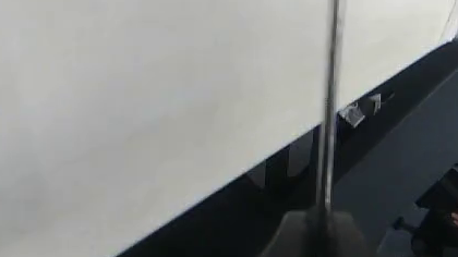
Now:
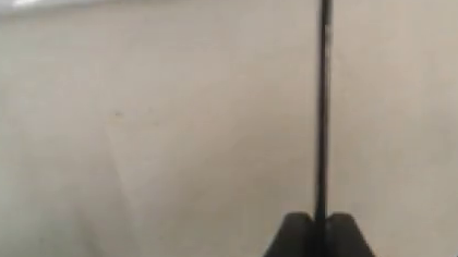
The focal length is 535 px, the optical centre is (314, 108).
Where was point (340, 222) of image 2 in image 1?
on the gripper
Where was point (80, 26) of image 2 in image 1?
out of view
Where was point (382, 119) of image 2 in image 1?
out of view
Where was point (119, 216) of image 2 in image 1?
out of view
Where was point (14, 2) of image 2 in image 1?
out of view
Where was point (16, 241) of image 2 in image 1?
out of view
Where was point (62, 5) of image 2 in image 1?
out of view
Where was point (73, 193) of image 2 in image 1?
out of view
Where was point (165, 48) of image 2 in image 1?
out of view
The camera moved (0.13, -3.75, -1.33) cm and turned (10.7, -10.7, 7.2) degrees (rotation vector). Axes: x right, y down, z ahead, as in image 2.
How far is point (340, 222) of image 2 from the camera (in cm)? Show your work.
Same point in image 1: it moves with the camera, so can't triangulate
Depth ≈ 10.9 cm
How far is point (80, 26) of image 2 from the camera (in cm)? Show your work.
Same point in image 1: out of view, so can't triangulate
Depth ≈ 14.1 cm
